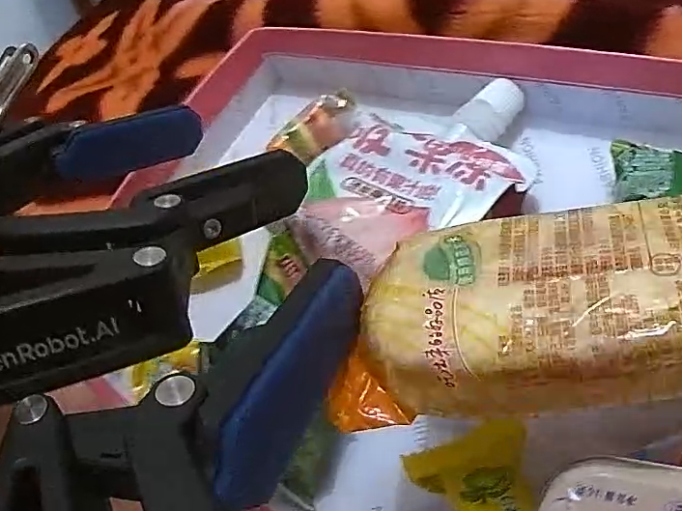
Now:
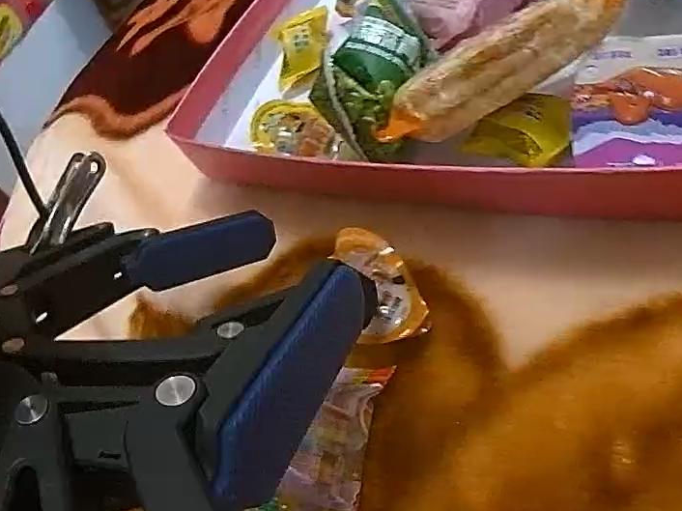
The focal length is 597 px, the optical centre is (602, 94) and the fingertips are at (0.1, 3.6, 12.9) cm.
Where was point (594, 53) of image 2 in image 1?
[581, 480]
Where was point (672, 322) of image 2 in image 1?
out of view
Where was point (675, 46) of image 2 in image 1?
out of view
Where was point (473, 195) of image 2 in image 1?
out of view
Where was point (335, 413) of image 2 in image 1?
out of view
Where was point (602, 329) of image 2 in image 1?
out of view
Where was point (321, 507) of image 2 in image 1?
out of view
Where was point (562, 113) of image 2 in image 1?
out of view
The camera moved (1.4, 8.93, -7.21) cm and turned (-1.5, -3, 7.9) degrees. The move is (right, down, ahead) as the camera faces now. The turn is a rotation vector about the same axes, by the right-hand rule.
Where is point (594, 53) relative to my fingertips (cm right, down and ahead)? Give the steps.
Same point in image 1: (581, 480)
Lens distortion: too large to triangulate
Estimated depth: about 17.7 cm
Right of the camera = (x - centre x) * depth / focal length = (594 - 602) * 17.7 / 597 = -0.2 cm
Down from the camera = (y - centre y) * depth / focal length = (53 - 94) * 17.7 / 597 = -1.2 cm
Offset = (right, down, depth) - fingertips = (-0.2, -1.2, 17.7) - (0.1, 3.6, 12.9) = (-0.3, -4.8, 4.8) cm
Between the fingers? no
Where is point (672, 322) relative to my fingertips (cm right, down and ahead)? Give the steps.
Same point in image 1: out of view, so can't triangulate
Estimated depth: about 15.1 cm
Right of the camera: about 1.9 cm
Down from the camera: about 6.1 cm
Offset = (right, down, depth) - fingertips = (1.9, 6.1, 15.1) - (0.1, 3.6, 12.9) = (1.8, 2.5, 2.2) cm
Between the fingers? no
